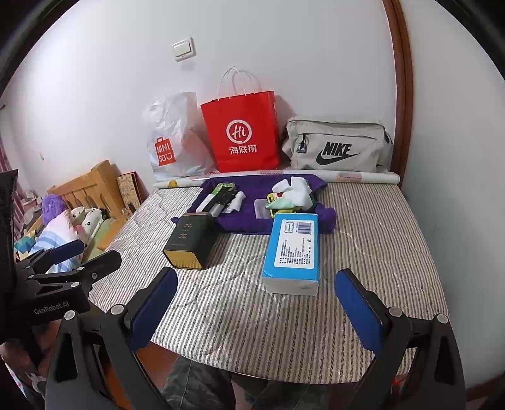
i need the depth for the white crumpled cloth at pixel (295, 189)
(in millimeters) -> About 434 mm.
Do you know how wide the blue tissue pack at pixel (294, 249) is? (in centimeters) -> Looks like 9.1 cm.
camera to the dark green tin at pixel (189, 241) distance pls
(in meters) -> About 0.371 m from the camera.
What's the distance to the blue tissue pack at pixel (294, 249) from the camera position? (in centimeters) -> It's roughly 32.3 cm from the lens.
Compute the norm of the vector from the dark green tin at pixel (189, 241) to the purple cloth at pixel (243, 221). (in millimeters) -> Roughly 131 mm in a straight line.
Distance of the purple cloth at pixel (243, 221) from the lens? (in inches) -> Somewhere near 17.3 in.
